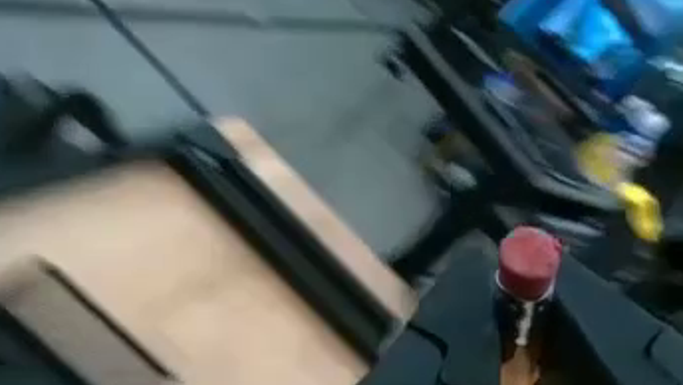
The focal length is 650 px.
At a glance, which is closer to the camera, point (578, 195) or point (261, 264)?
point (261, 264)

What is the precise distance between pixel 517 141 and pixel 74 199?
780 millimetres

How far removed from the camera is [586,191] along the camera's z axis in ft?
3.847

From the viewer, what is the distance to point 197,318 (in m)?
0.520

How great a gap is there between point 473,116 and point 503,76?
7.09 inches

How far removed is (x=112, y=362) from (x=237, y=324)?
153 mm

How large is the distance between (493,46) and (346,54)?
3.234m

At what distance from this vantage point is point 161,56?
8.798 ft

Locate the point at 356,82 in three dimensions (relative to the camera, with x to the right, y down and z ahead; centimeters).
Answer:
(10.8, -69.8, 409.0)

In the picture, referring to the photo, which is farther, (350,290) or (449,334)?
(350,290)

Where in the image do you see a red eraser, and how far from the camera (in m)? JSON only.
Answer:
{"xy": [525, 260], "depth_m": 0.082}

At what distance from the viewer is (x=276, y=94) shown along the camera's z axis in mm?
3152

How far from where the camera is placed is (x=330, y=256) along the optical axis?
2.221 ft

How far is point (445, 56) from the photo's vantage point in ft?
4.007

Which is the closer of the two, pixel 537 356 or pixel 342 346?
pixel 537 356

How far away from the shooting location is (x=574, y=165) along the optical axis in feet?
4.075

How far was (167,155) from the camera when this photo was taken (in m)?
0.630

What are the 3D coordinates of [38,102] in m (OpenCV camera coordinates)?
(-0.239, -0.074, 0.562)
